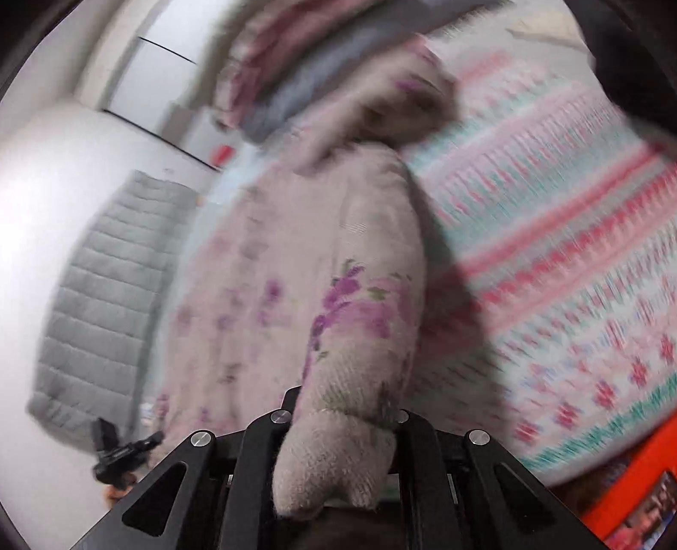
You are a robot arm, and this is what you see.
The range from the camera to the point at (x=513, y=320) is 16 cm.
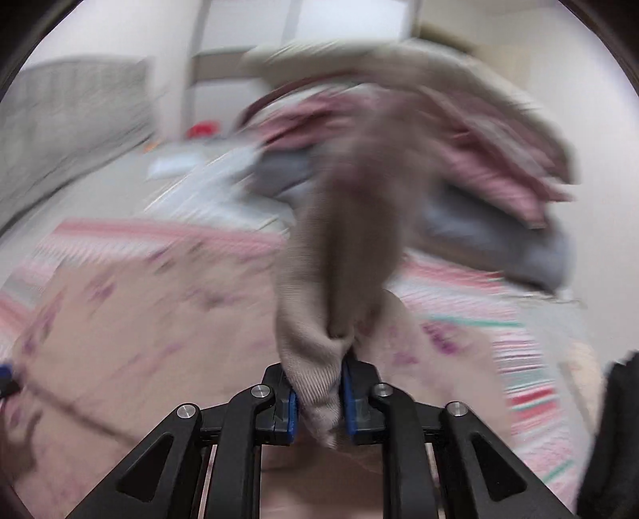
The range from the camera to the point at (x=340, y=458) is 16 cm.
